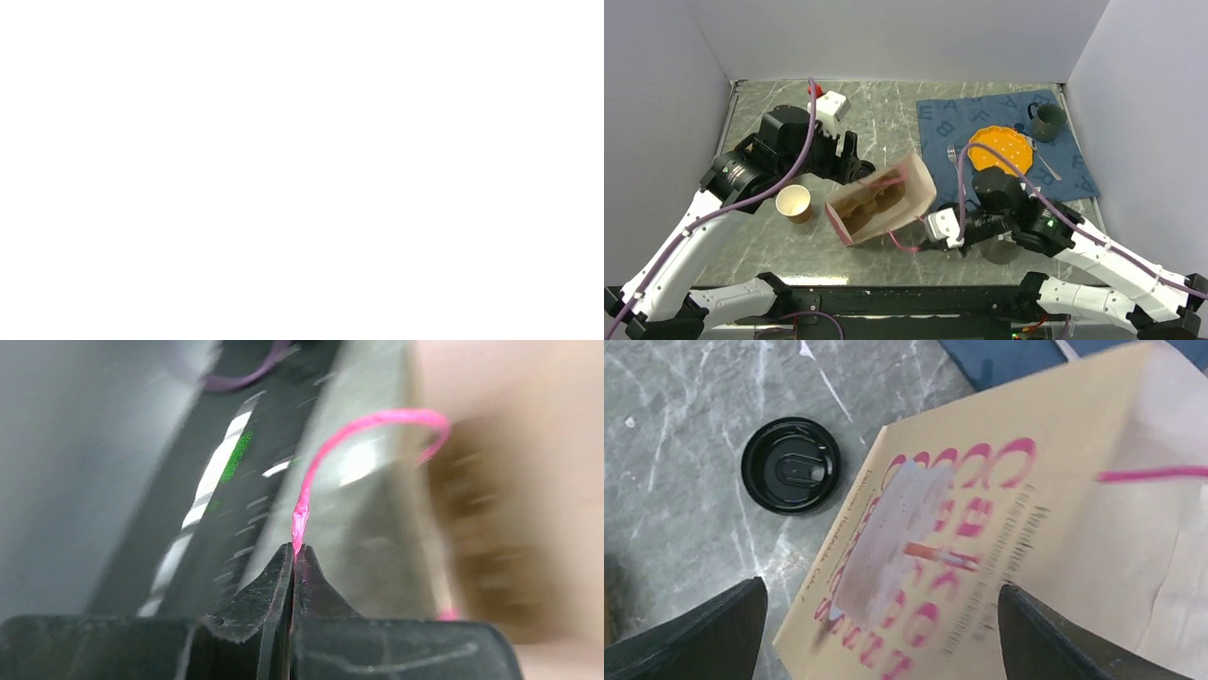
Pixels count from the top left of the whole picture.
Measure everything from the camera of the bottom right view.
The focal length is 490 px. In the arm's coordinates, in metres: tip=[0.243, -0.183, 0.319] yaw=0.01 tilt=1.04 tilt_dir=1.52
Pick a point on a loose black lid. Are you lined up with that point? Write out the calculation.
Loose black lid: at (790, 464)
Going straight down, the gripper lands at: (861, 605)
Error right in the picture ≈ -0.069 m
Error up in the picture ≈ 0.128 m
Picture right, in the arm's axes = (cos(yaw), sin(yaw)) = (cos(0.01), sin(0.01)) = (1.000, 0.010)
Picture up, in the arm's axes = (-sin(yaw), cos(yaw)) = (-0.010, 1.000)
Move = error right × picture right + error up × picture up = -0.069 × (1.000, 0.010) + 0.128 × (-0.010, 1.000) = (-0.070, 0.127) m
Target = tip + move = (0.243, -0.183) + (-0.070, 0.127) = (0.173, -0.056) m
Distance to move = √((-0.070)² + 0.127²) = 0.145 m
Lined up (within 0.02 m)? 0.145 ≥ 0.02, so no
